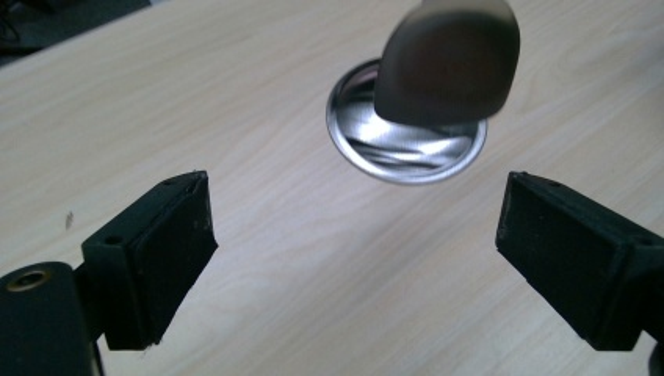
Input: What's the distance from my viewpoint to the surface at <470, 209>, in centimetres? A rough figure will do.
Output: 28
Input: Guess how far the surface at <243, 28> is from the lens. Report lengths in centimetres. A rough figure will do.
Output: 38
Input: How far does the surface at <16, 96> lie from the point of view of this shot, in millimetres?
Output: 342
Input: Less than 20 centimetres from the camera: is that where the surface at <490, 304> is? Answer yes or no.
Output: no
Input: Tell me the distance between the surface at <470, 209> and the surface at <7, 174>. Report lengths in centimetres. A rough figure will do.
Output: 41
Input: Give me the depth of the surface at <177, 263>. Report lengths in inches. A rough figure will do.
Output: 3
